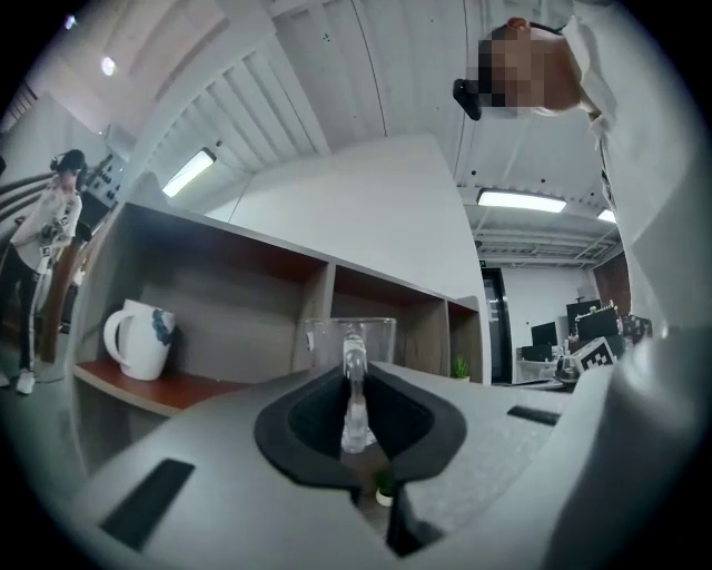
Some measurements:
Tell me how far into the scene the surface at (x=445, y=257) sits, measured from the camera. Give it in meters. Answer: 0.751 m
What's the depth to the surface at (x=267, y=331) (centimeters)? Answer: 27.2 cm
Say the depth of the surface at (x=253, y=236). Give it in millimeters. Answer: 192 mm
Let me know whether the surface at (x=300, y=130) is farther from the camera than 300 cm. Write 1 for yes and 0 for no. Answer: 0
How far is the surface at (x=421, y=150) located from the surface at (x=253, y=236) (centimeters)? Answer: 147.7 cm
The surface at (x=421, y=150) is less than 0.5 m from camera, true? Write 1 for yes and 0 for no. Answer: 0
